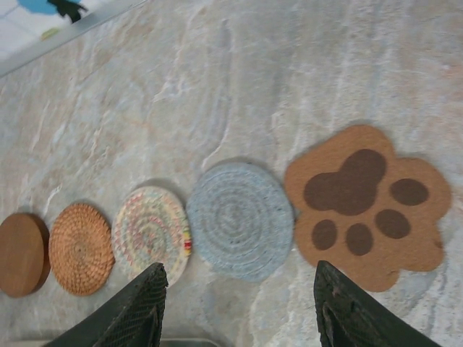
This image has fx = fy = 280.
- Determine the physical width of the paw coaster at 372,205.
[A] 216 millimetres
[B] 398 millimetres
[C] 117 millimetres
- C
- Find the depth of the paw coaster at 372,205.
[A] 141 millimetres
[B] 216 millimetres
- B
